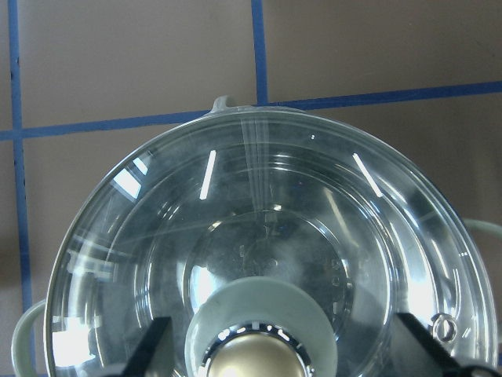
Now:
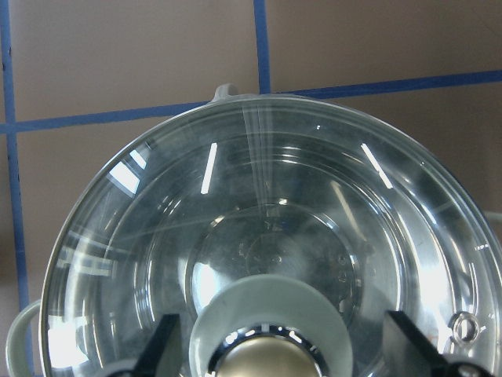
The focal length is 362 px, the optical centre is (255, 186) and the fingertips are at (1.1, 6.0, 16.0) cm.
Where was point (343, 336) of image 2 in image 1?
[329, 336]
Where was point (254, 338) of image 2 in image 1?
[245, 335]
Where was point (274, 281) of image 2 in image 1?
[266, 283]
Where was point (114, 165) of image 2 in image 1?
[117, 172]
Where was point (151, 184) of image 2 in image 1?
[152, 191]
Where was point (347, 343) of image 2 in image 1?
[333, 342]
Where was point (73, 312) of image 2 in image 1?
[76, 311]
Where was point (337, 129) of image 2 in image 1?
[328, 141]
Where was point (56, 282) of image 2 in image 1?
[60, 283]
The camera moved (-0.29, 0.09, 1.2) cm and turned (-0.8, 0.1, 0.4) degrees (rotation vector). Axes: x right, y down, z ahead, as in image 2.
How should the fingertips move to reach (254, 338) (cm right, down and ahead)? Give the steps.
In image 1: (245, 335)
Lens distortion: small
Corrected for the turn = (245, 335) rotated by (0.8, -0.1, -0.4) degrees = (245, 329)
Disparity in x = 245 - 254 = -9 px, too small to triangulate
Depth by eye ≈ 13.1 cm
Right of the camera = (x - centre x) * depth / focal length = (254 - 255) * 13.1 / 362 = 0.0 cm
Down from the camera = (y - centre y) * depth / focal length = (338 - 186) * 13.1 / 362 = 5.5 cm
From the fingertips = (right, down, depth) - fingertips = (0.0, 5.5, 13.1) - (1.1, 6.0, 16.0) = (-1.1, -0.5, -2.9) cm
Between the fingers? maybe
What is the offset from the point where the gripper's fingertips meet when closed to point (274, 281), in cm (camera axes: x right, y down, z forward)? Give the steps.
In image 1: (266, 283)
Lens distortion: small
Corrected for the turn = (266, 283) rotated by (0.8, -0.1, -0.4) degrees = (266, 278)
Disparity in x = 266 - 274 = -8 px, too small to triangulate
Depth by eye ≈ 15.2 cm
Right of the camera = (x - centre x) * depth / focal length = (274 - 255) * 15.2 / 362 = 0.8 cm
Down from the camera = (y - centre y) * depth / focal length = (281 - 186) * 15.2 / 362 = 4.0 cm
From the fingertips = (right, down, depth) - fingertips = (0.8, 4.0, 15.2) - (1.1, 6.0, 16.0) = (-0.3, -2.0, -0.8) cm
Between the fingers? no
